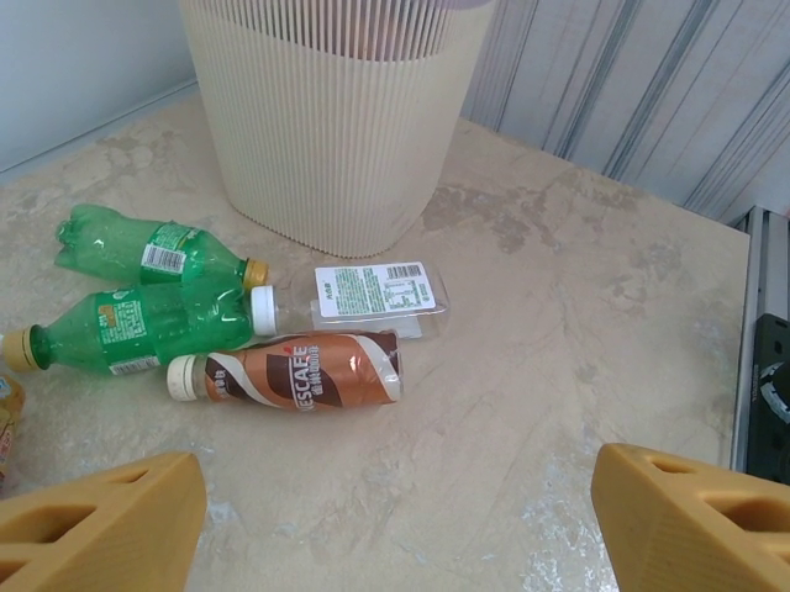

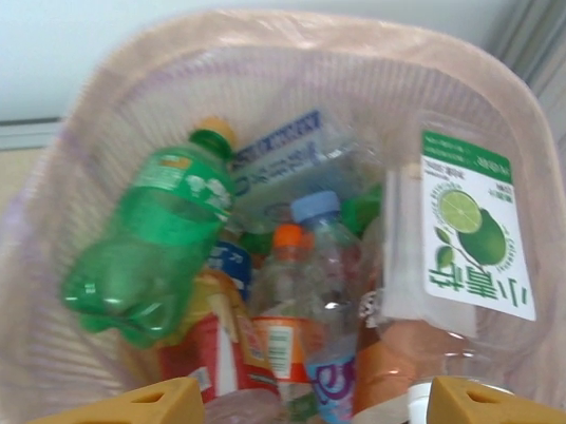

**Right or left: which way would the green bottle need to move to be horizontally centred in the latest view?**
right

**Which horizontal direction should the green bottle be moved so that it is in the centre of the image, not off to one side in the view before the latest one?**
right

